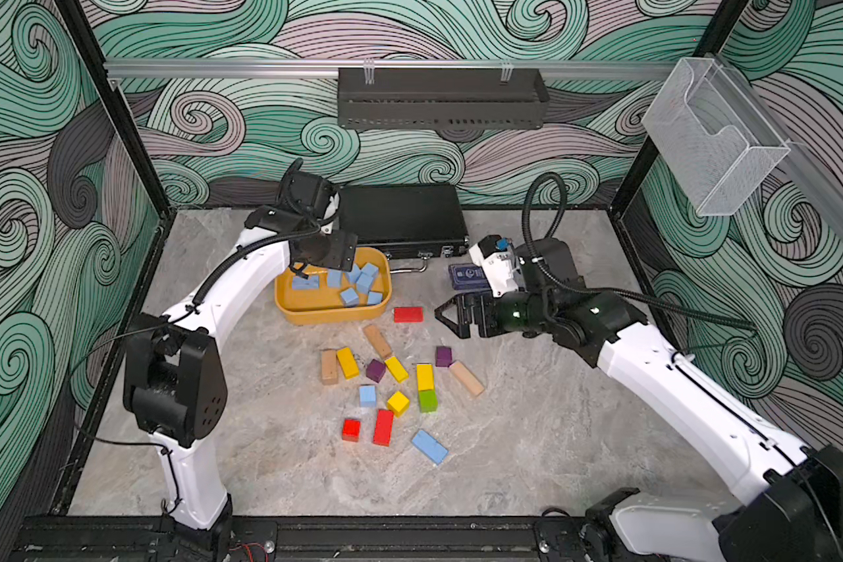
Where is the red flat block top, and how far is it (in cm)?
(400, 313), 103.9 cm
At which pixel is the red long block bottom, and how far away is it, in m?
(383, 418), 0.881 m
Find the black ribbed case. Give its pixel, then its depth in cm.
(373, 213), 118.1 cm
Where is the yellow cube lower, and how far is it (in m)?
(398, 402), 0.884 m
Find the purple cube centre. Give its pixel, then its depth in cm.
(376, 369), 93.1 cm
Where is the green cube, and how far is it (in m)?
(429, 402), 0.908 m
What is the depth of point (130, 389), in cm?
50.6
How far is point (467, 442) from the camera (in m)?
0.859
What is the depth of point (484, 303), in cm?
68.5
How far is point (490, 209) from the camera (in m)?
1.268
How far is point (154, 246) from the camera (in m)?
1.218
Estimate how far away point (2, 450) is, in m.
0.738
